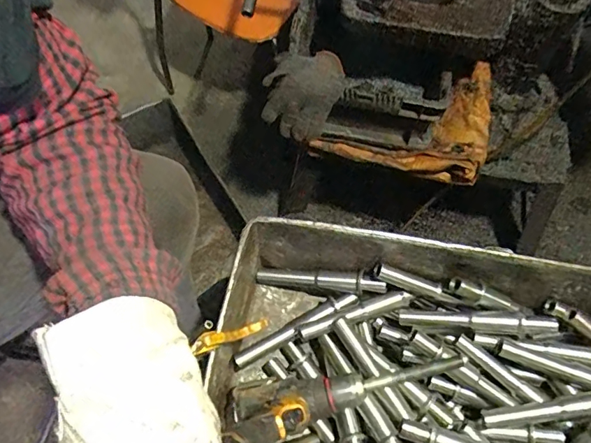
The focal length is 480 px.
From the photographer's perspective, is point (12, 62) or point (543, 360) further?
point (543, 360)

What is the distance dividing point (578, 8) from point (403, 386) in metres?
0.703

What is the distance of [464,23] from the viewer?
31.46 inches

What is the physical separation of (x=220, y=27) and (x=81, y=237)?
3.173ft

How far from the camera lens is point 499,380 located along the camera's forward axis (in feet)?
1.955

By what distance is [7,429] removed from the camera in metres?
1.179

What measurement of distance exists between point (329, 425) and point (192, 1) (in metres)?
1.075

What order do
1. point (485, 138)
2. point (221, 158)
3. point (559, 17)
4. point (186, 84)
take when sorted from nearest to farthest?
1. point (559, 17)
2. point (485, 138)
3. point (221, 158)
4. point (186, 84)

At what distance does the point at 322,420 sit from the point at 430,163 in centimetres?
54.8

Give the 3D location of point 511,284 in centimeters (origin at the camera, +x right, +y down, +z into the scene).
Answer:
(28.0, 8.2, 62.1)

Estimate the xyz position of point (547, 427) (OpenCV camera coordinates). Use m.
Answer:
(0.301, 0.247, 0.573)

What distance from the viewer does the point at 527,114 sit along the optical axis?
104.4 cm

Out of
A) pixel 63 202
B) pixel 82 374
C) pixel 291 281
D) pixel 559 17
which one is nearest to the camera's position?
pixel 82 374

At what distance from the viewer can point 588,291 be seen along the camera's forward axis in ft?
1.950

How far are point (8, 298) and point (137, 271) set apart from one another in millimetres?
212

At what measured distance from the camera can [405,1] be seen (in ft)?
2.629

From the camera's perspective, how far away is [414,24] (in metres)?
0.794

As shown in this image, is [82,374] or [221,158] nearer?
[82,374]

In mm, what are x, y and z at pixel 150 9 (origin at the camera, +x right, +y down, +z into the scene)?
(-552, -808, 1823)

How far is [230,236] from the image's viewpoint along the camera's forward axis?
137.6 cm

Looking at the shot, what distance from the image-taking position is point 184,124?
4.657ft

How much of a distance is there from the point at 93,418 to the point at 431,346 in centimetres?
42.3

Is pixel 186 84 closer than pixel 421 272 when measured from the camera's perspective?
No
